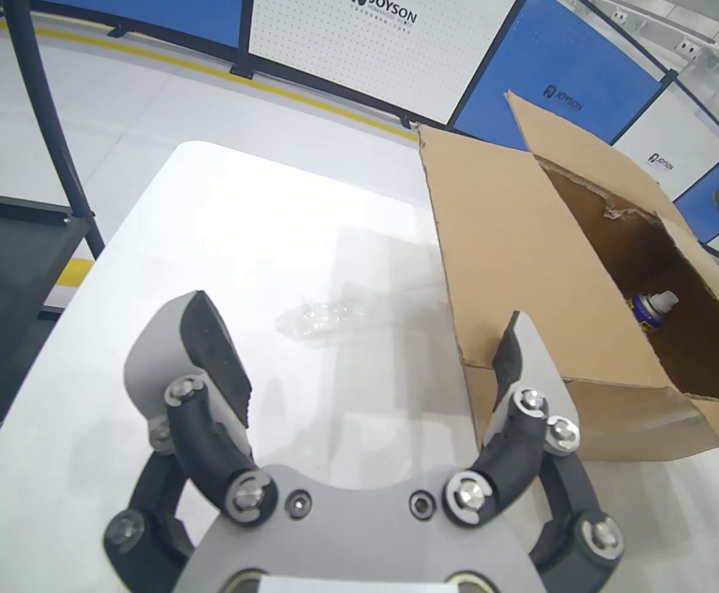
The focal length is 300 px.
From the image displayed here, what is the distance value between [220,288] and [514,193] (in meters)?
0.259

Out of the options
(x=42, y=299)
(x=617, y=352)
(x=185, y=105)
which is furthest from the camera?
(x=185, y=105)

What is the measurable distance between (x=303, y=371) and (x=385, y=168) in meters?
1.787

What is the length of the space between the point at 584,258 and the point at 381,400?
0.613 feet

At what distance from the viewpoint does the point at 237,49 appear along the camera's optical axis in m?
1.735

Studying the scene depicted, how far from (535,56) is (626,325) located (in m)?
2.598

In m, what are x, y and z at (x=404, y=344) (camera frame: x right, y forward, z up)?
(0.046, 0.299, -0.049)

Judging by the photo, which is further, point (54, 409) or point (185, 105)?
point (185, 105)

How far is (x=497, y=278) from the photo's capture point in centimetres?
16.6

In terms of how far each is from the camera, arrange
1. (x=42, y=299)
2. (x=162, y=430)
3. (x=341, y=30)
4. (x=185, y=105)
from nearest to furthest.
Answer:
1. (x=162, y=430)
2. (x=42, y=299)
3. (x=185, y=105)
4. (x=341, y=30)

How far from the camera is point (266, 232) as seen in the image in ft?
1.056

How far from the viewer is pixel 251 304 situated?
0.268 meters

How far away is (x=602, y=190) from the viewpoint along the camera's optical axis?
299 millimetres

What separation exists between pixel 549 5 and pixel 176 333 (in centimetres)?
267.3

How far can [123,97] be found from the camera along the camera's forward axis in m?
1.324

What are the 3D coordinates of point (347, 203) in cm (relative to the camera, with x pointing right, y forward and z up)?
(-1.6, 39.7, 12.5)

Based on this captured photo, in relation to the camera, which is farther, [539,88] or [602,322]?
[539,88]

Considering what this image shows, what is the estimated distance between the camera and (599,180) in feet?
0.990

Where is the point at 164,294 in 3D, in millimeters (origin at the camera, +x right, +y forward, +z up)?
(-165, 246, 2)

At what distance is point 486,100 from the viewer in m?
2.132

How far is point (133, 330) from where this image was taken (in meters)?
0.222

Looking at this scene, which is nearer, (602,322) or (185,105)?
(602,322)

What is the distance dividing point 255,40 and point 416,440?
92.70 inches
